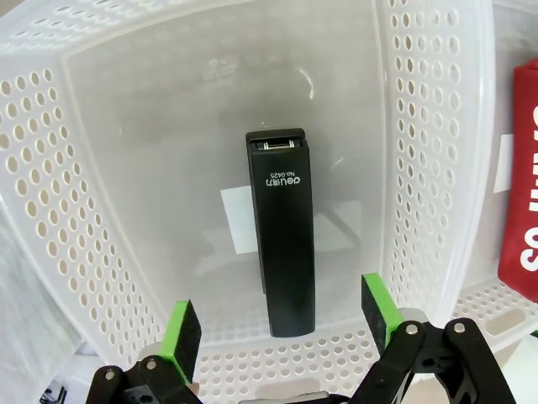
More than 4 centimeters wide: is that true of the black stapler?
No.
